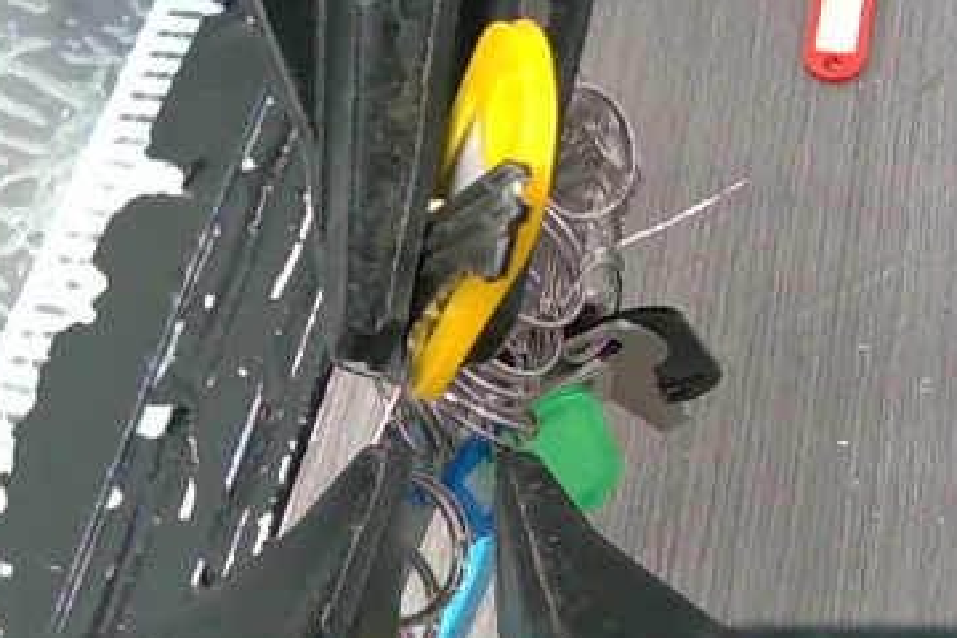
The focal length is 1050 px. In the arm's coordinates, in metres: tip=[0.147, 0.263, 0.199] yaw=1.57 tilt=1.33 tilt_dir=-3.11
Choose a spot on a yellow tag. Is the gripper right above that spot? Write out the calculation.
Yellow tag: at (509, 94)
Spot straight below the gripper: (446, 471)
Offset right in the picture ≈ 0.013 m
Offset up in the picture ≈ 0.008 m
Picture right, in the arm's axes = (cos(yaw), sin(yaw)) = (cos(1.57), sin(1.57)) = (0.001, 1.000)
Picture up, in the arm's axes = (-sin(yaw), cos(yaw)) = (-1.000, 0.001)
Move = offset right * picture right + offset up * picture up = 0.013 * (0.001, 1.000) + 0.008 * (-1.000, 0.001) = (-0.008, 0.013) m
Target = tip + move = (0.147, 0.263) + (-0.008, 0.013) = (0.139, 0.276) m
Length of the move = sqrt((-0.008)^2 + 0.013^2) = 0.015 m
Lined up (within 0.02 m)? 0.015 < 0.02, so yes
